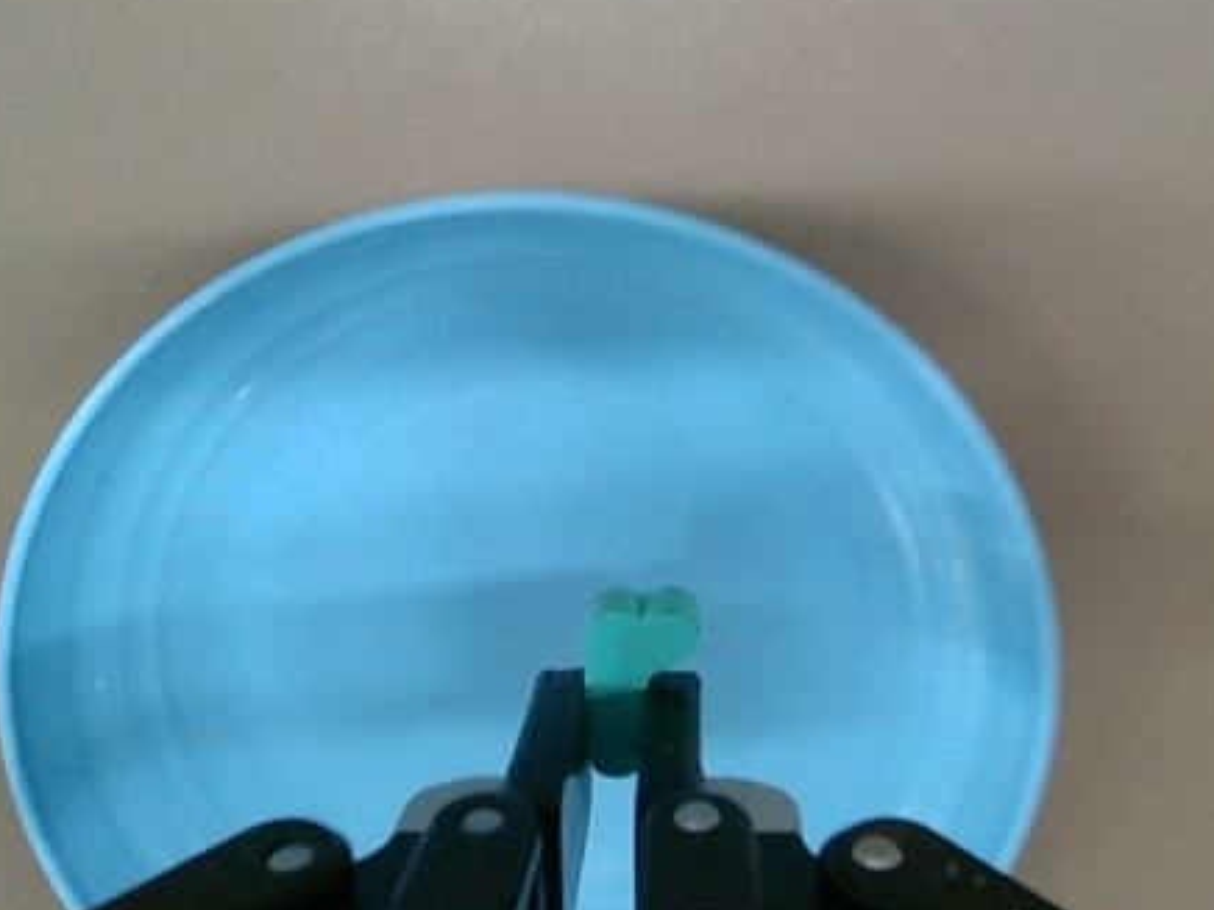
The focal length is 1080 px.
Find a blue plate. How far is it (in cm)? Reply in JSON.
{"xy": [343, 507], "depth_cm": 21.1}
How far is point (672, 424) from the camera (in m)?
0.210
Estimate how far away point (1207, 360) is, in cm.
21.8
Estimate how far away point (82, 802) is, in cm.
20.7
